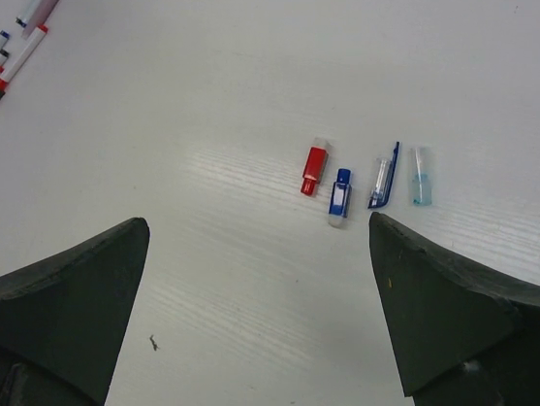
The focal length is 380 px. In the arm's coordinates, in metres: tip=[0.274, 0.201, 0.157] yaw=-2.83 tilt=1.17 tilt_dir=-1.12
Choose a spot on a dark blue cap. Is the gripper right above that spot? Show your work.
Dark blue cap: pixel (339, 197)
Spot straight below the gripper: (321, 251)
Offset right in the image ~ 0.016 m
Offset up in the image ~ 0.035 m
Image right, in the arm's axes = (cos(yaw), sin(yaw)) = (cos(-2.83), sin(-2.83)) = (-0.952, -0.307)
Image up, in the arm's axes = (-sin(yaw), cos(yaw)) = (0.307, -0.952)
Move = offset right * image right + offset up * image up = 0.016 * (-0.952, -0.307) + 0.035 * (0.307, -0.952) = (-0.004, -0.038) m
New position = tip + move = (0.274, 0.201) + (-0.004, -0.038) = (0.270, 0.163) m
Length of the move = sqrt((-0.004)**2 + (-0.038)**2) = 0.038 m
Lined up (within 0.02 m)? 0.038 >= 0.02, so no
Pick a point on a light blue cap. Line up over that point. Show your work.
Light blue cap: pixel (420, 190)
Spot straight below the gripper: (321, 251)
Offset right in the image ~ 0.069 m
Offset up in the image ~ 0.037 m
Image right, in the arm's axes = (cos(yaw), sin(yaw)) = (cos(-2.83), sin(-2.83)) = (-0.952, -0.307)
Image up, in the arm's axes = (-sin(yaw), cos(yaw)) = (0.307, -0.952)
Move = offset right * image right + offset up * image up = 0.069 * (-0.952, -0.307) + 0.037 * (0.307, -0.952) = (-0.054, -0.056) m
New position = tip + move = (0.274, 0.201) + (-0.054, -0.056) = (0.220, 0.145) m
Length of the move = sqrt((-0.054)**2 + (-0.056)**2) = 0.078 m
Lined up already (within 0.02 m)? 0.078 >= 0.02, so no
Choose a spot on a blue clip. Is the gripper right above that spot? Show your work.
Blue clip: pixel (383, 178)
Spot straight below the gripper: (321, 251)
Offset right in the image ~ 0.046 m
Offset up in the image ~ 0.048 m
Image right, in the arm's axes = (cos(yaw), sin(yaw)) = (cos(-2.83), sin(-2.83)) = (-0.952, -0.307)
Image up, in the arm's axes = (-sin(yaw), cos(yaw)) = (0.307, -0.952)
Move = offset right * image right + offset up * image up = 0.046 * (-0.952, -0.307) + 0.048 * (0.307, -0.952) = (-0.029, -0.060) m
New position = tip + move = (0.274, 0.201) + (-0.029, -0.060) = (0.245, 0.141) m
Length of the move = sqrt((-0.029)**2 + (-0.060)**2) = 0.067 m
Lined up (within 0.02 m)? 0.067 >= 0.02, so no
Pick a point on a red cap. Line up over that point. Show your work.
Red cap: pixel (314, 171)
Spot straight below the gripper: (321, 251)
Offset right in the image ~ 0.000 m
Offset up in the image ~ 0.055 m
Image right, in the arm's axes = (cos(yaw), sin(yaw)) = (cos(-2.83), sin(-2.83)) = (-0.952, -0.307)
Image up, in the arm's axes = (-sin(yaw), cos(yaw)) = (0.307, -0.952)
Move = offset right * image right + offset up * image up = 0.000 * (-0.952, -0.307) + 0.055 * (0.307, -0.952) = (0.017, -0.052) m
New position = tip + move = (0.274, 0.201) + (0.017, -0.052) = (0.291, 0.149) m
Length of the move = sqrt(0.017**2 + (-0.052)**2) = 0.055 m
Lined up already (within 0.02 m)? 0.055 >= 0.02, so no
